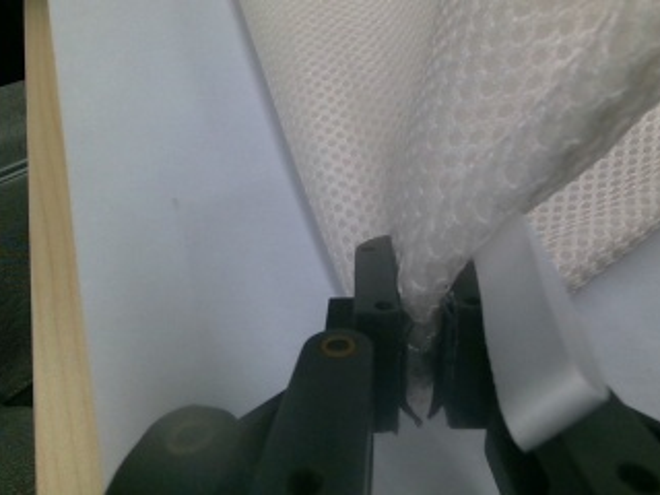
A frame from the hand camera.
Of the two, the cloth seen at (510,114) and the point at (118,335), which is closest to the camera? It's the cloth seen at (510,114).
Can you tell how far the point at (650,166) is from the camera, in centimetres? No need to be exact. The point at (650,166) sits about 13 cm away.
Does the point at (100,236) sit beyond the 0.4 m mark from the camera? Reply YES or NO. NO.
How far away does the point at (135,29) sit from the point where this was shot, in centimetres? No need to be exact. About 27 cm.
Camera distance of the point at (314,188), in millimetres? About 141 mm.
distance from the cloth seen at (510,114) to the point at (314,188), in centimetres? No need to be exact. It comes to 8 cm.
